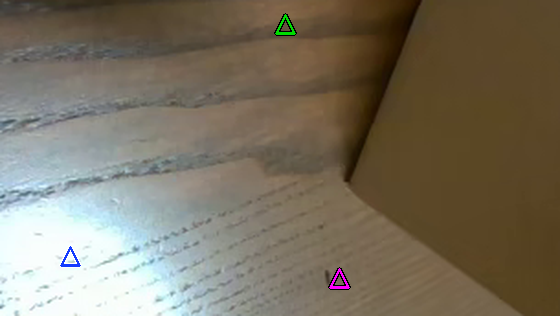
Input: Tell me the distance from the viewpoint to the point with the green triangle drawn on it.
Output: The point with the green triangle drawn on it sits 14.2cm from the camera.
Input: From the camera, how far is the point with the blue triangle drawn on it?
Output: The point with the blue triangle drawn on it lies at roughly 13.8cm from the camera.
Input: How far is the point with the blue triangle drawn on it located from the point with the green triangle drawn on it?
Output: The straight-line distance between the point with the blue triangle drawn on it and the point with the green triangle drawn on it is 7.0cm.
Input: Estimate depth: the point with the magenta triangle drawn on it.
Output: From the look of it, the point with the magenta triangle drawn on it is 18.1cm from the camera.
